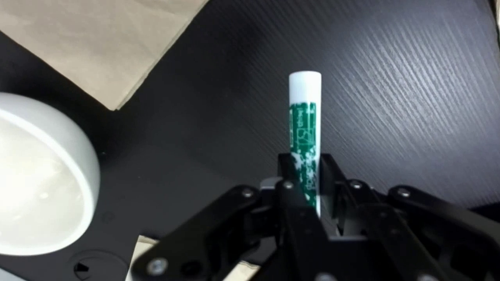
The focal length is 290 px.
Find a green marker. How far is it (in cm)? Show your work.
Location: (304, 79)
Opposite edges: (290, 143), (320, 143)
Apparent span = 320 - 290 = 30 px
Physical span ≈ 1.7 cm
Depth = focal length × physical span / apparent span = 290 × 1.7 / 30 = 16.4 cm
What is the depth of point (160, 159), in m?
0.256
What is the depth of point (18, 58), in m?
0.207
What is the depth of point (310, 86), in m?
0.162
